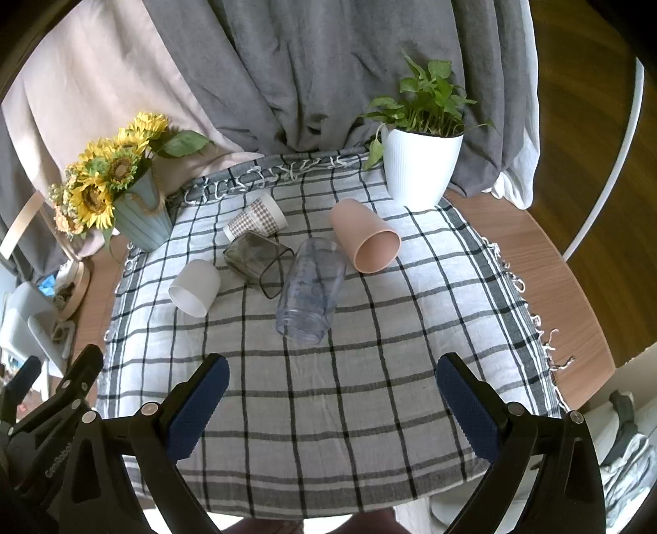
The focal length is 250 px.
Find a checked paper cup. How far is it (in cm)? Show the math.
Location: (256, 218)
Opposite edges: (229, 241), (279, 207)
Size in the image = sqrt((279 - 229)^2 + (241 - 207)^2) = 60 px
Real size ≈ 9.6 cm
Depth = focal length * real size / size in the image = 250 * 9.6 / 60 = 40.0 cm
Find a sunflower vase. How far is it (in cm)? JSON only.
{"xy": [142, 214], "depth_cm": 37.5}
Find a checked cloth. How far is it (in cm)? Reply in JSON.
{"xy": [349, 411], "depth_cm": 25.9}
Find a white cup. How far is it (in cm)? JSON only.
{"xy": [195, 288], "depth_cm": 30.5}
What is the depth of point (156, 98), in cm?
30.8
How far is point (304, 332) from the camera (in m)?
0.300
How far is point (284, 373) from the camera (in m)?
0.292
